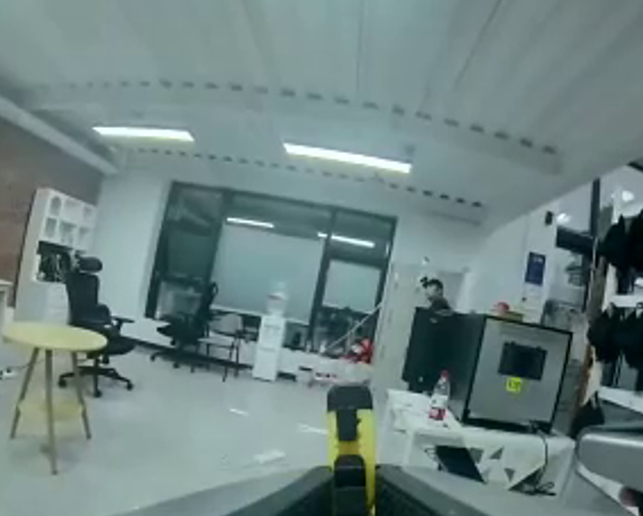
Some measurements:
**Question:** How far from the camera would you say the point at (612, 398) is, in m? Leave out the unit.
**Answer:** 1.11

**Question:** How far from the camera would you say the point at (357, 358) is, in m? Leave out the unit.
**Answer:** 4.46

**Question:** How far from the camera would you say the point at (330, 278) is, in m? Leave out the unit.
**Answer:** 4.95

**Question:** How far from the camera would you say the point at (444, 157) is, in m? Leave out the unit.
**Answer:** 3.60

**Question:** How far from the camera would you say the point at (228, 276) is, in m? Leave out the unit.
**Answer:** 5.03

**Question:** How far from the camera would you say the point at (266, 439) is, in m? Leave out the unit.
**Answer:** 2.47

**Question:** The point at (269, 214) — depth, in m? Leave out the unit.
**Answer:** 5.15

